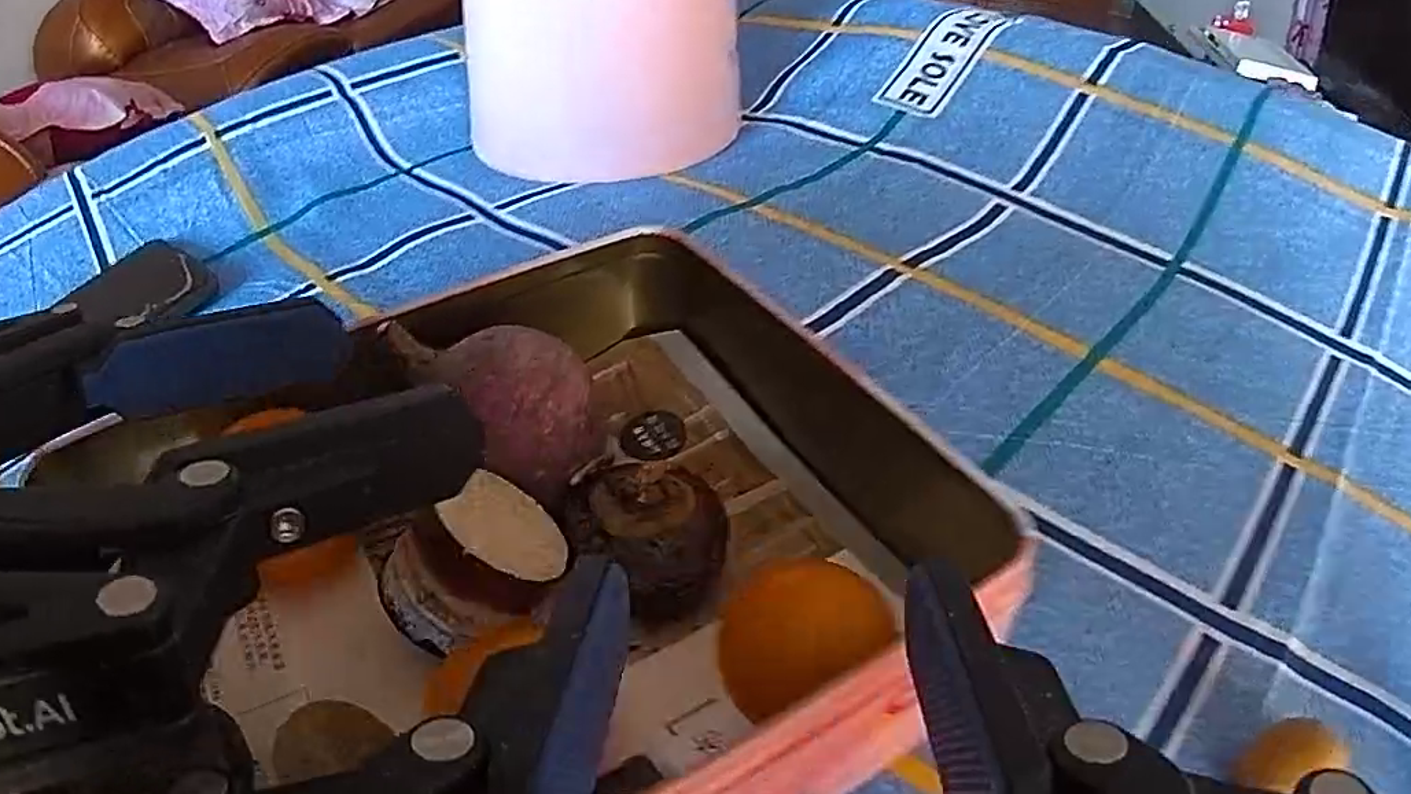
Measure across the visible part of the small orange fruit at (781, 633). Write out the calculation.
Physical size ~ 3.4 cm
Edges: (719, 672), (868, 581)
Size in pixels = sqrt((868 - 719)**2 + (672 - 581)**2) = 175 px
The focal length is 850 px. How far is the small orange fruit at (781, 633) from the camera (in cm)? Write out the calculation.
Distance from the camera = focal length * physical size / size in pixels = 850 * 3.4 / 175 = 16.5 cm
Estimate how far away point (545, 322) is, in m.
0.237
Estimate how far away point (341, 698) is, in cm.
16.3
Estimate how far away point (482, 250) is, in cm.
31.4
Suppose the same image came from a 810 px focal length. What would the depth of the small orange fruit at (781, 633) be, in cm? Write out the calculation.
Distance from the camera = focal length * physical size / size in pixels = 810 * 3.4 / 175 = 15.7 cm
